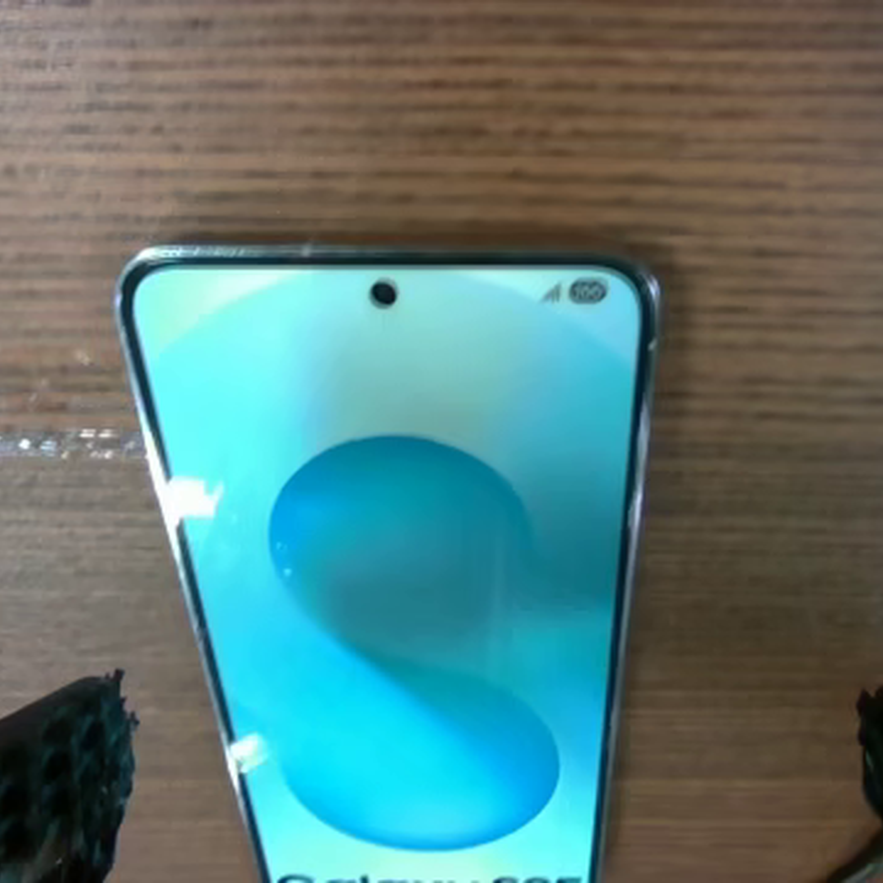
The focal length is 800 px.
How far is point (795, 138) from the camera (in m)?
0.10
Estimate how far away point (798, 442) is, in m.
0.13
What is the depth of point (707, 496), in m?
0.13
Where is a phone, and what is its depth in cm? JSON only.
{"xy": [396, 396], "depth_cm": 11.0}
